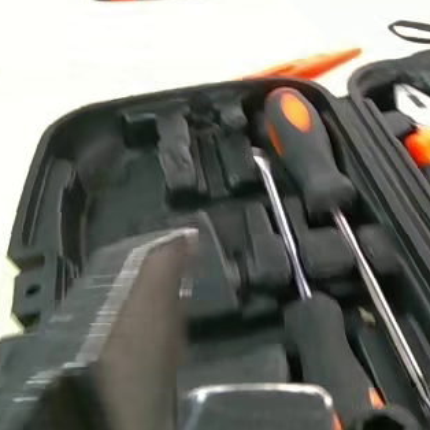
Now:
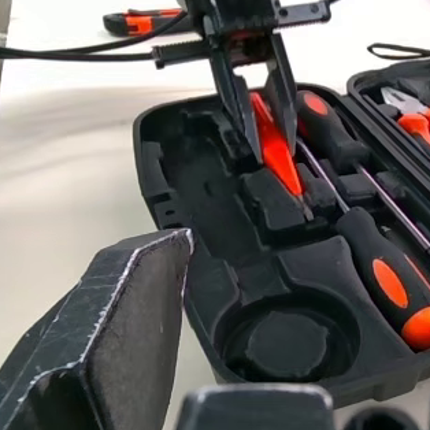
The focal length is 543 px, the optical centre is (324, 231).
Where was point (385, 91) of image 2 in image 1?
[400, 90]
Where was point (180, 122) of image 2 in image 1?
[117, 128]
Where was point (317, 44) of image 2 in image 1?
[334, 15]
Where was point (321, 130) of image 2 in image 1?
[297, 152]
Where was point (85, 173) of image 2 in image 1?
out of view
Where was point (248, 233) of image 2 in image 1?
hidden
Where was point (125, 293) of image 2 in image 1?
on the gripper
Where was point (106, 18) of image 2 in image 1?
out of view
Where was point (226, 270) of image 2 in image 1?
hidden
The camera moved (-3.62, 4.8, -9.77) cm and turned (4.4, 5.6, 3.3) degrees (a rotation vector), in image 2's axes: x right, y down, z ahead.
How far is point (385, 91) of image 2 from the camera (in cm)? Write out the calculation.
In image 1: (400, 90)
Lens distortion: small
Without the rotation = (400, 90) rotated by (-4.4, -5.6, -3.3) degrees = (339, 132)
Disparity in x = 339 − 385 = -46 px
Pixels from centre = 339 − 324 = 15 px
Depth = (focal length × move right − pixels from centre × move ahead) ÷ disparity = (543 × (-3.62) − 15 × (-9.77)) ÷ (-46) = (-1965.66 − (-146.55)) ÷ (-46) = -1819.11 ÷ (-46) = 39.5 cm
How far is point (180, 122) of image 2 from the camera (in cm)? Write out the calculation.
In image 1: (117, 128)
Lens distortion: small
Without the rotation = (117, 128) rotated by (-4.4, -5.6, -3.3) degrees = (52, 181)
Disparity in x = 52 − 180 = -128 px
Pixels from centre = 52 − 324 = -272 px
Depth = (focal length × move right − pixels from centre × move ahead) ÷ disparity = (543 × (-3.62) − (-272) × (-9.77)) ÷ (-128) = (-1965.66 − 2657.44) ÷ (-128) = -4623.1 ÷ (-128) = 36.1 cm
